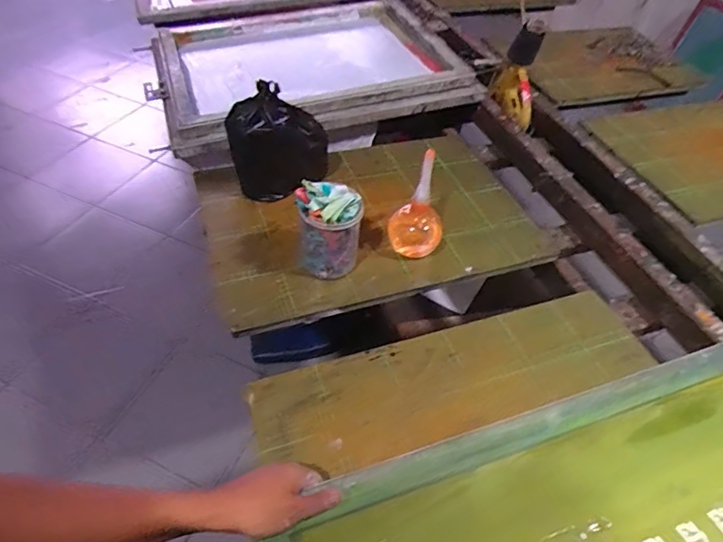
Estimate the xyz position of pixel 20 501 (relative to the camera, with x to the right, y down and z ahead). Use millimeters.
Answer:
(-285, 193, 408)

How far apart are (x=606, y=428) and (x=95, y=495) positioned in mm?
546

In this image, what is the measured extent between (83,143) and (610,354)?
8.407ft

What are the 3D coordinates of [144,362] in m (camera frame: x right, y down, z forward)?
(-0.745, 0.314, 1.674)

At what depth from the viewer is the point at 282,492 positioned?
1.614 feet

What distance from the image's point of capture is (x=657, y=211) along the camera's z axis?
0.913 m

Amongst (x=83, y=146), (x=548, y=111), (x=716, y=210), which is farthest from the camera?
(x=83, y=146)

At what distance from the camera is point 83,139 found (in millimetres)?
2454

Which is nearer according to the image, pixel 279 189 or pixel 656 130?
pixel 279 189

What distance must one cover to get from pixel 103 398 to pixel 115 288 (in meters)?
0.408

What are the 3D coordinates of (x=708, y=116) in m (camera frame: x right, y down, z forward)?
(0.896, -0.400, 1.259)

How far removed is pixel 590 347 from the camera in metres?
0.743

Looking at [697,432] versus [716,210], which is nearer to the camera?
[697,432]

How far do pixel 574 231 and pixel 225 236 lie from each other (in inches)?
25.24

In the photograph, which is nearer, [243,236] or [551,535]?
[551,535]

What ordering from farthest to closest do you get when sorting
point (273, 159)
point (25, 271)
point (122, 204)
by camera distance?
1. point (122, 204)
2. point (25, 271)
3. point (273, 159)

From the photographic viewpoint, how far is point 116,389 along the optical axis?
167.8cm

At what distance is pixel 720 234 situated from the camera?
930 millimetres

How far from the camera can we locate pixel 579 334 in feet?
2.486

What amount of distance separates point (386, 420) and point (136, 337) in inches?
54.89

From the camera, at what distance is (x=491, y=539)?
496 millimetres

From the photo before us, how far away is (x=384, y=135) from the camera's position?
44.00 inches

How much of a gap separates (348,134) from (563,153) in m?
0.471
